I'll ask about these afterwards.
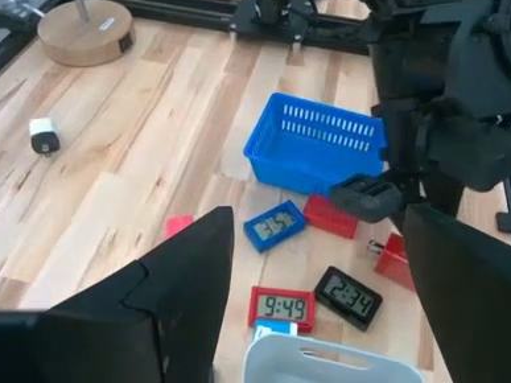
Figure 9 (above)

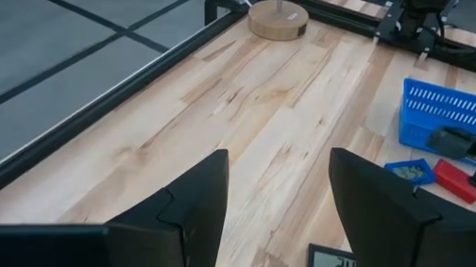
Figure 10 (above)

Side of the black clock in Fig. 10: right.
